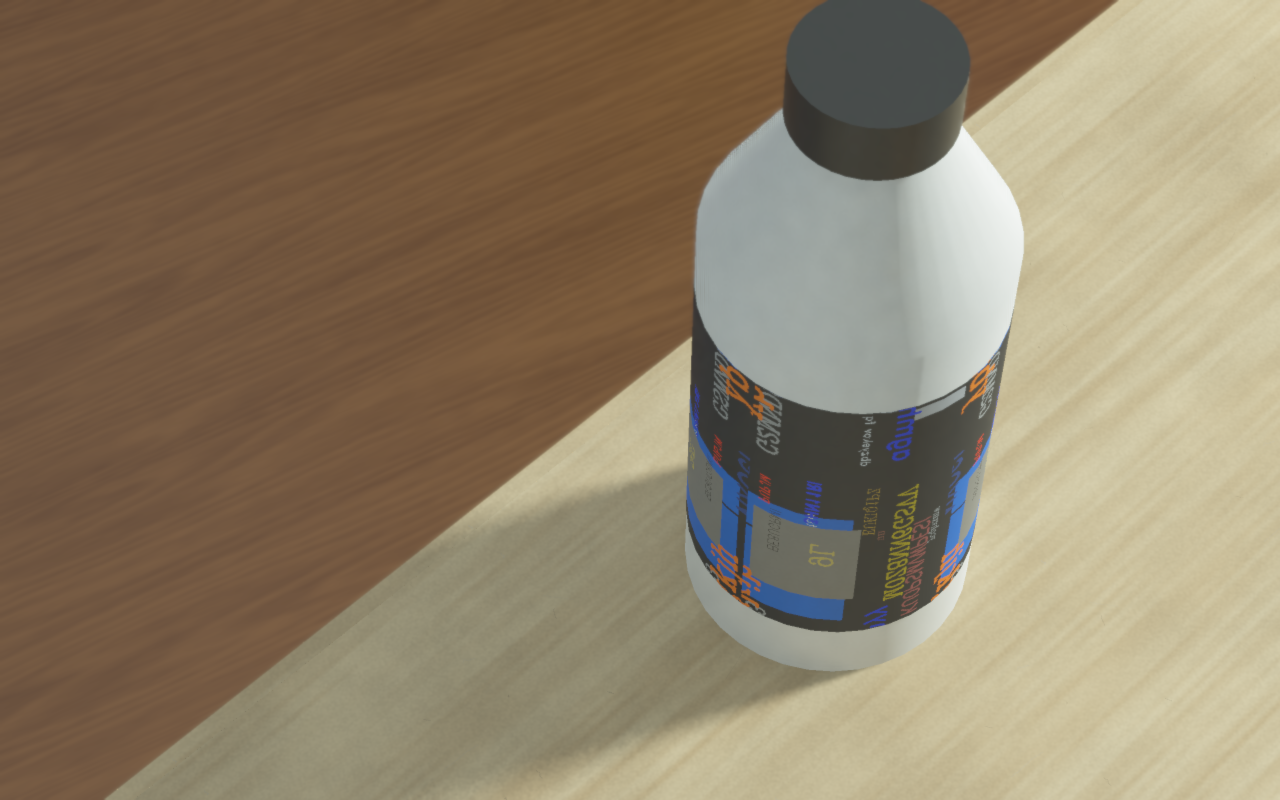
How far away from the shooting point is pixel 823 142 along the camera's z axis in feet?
1.583

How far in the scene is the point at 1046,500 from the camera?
61.1 cm

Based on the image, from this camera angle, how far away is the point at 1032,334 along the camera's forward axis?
25.03 inches

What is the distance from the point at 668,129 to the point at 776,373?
70.72 inches

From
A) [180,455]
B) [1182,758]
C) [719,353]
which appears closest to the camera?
[719,353]

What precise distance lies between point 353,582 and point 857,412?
1564 millimetres

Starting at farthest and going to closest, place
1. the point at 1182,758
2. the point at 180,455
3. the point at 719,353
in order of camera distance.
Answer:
the point at 180,455
the point at 1182,758
the point at 719,353

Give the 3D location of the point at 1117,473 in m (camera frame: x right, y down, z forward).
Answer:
(0.099, 0.015, 0.615)

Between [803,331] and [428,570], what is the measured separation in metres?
0.128

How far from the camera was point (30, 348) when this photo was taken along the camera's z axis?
2171 millimetres

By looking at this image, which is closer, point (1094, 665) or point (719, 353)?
point (719, 353)

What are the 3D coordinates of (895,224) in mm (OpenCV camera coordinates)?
(42, -29, 493)

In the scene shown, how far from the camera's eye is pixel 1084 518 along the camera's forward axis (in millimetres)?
608

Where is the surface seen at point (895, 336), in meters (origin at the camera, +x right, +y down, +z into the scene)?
(0.043, -0.011, 0.502)

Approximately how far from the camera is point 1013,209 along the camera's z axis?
520mm

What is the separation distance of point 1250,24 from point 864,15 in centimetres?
22.6

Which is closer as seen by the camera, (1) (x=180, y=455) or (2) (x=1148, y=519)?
(2) (x=1148, y=519)

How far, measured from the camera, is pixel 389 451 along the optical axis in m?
2.120

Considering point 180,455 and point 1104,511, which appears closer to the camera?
point 1104,511

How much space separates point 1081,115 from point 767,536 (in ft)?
0.545

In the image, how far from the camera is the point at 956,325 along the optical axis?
505 mm

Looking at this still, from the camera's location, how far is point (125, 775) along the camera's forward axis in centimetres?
196.8

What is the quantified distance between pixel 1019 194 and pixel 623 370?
4.948 ft
